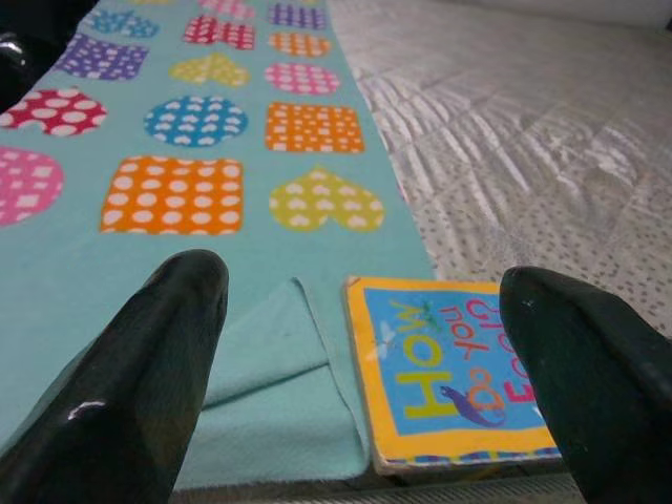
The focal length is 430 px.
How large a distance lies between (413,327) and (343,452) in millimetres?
115

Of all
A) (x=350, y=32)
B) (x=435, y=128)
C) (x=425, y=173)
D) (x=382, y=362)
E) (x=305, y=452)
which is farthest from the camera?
(x=350, y=32)

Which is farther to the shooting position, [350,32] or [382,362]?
[350,32]

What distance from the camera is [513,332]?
96 millimetres

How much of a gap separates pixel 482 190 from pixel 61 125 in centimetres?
51.7

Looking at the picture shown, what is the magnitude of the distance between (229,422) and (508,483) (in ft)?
0.746

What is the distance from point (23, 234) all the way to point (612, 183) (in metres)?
0.709

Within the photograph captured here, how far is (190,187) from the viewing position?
1.500 ft

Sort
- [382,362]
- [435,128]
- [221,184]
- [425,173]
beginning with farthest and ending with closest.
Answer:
1. [435,128]
2. [425,173]
3. [221,184]
4. [382,362]

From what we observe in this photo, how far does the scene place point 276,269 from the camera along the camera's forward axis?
388mm

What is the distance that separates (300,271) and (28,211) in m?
0.261

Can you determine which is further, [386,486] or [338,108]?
[338,108]

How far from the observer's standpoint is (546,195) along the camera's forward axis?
55.3cm

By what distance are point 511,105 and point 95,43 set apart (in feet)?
2.324

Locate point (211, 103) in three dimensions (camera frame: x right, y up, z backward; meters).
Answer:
(-0.181, 0.207, -0.598)

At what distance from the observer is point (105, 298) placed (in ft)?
1.119

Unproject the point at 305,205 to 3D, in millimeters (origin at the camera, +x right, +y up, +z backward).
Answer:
(-39, 49, -461)

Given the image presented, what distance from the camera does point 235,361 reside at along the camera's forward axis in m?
0.305

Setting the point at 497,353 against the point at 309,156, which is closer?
the point at 497,353

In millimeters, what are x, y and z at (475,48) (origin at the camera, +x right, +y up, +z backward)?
(310, 468, -986)

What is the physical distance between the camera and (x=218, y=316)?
9.5 cm

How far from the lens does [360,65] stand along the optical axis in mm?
793

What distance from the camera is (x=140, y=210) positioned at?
1.377 ft
